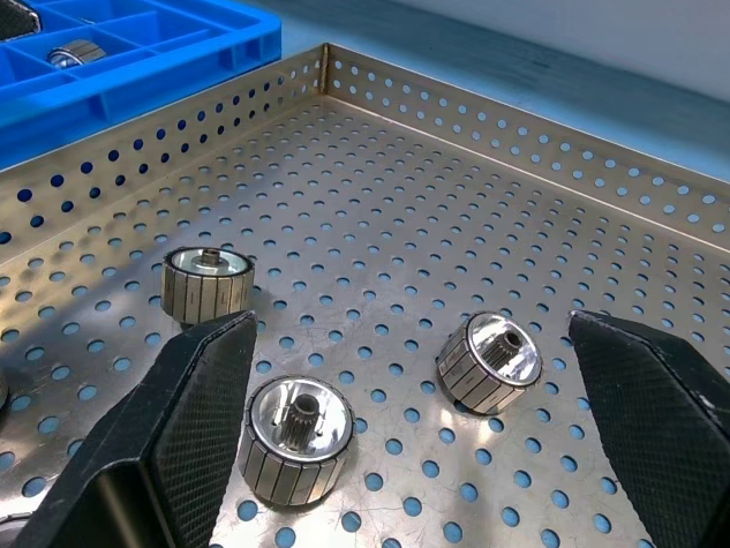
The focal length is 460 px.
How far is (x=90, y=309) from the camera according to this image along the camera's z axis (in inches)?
7.59

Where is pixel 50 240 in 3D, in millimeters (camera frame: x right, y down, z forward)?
(-153, -16, 217)

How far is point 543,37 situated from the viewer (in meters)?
0.519

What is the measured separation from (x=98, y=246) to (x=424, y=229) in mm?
170

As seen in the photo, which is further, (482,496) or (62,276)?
(62,276)

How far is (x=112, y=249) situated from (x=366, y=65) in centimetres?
23.4

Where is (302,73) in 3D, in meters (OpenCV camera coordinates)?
(-0.047, -0.150, 0.339)

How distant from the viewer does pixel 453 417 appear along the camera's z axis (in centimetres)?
18.2

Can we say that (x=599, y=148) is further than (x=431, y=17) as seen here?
No

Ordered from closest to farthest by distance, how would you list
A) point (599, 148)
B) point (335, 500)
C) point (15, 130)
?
1. point (335, 500)
2. point (15, 130)
3. point (599, 148)

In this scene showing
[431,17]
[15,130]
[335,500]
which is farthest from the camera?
[431,17]

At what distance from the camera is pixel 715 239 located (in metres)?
0.293

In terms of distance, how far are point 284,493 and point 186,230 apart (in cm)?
14.7

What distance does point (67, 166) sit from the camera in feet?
0.695

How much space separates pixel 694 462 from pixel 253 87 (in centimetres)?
30.1

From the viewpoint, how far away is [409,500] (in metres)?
0.157

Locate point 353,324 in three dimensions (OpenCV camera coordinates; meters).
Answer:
(-0.005, 0.023, 0.208)

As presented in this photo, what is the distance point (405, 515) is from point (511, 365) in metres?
0.066

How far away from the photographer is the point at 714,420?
62mm

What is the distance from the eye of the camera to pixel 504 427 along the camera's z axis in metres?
0.182

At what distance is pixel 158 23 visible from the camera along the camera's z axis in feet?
1.097

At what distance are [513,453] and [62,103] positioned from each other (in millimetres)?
244
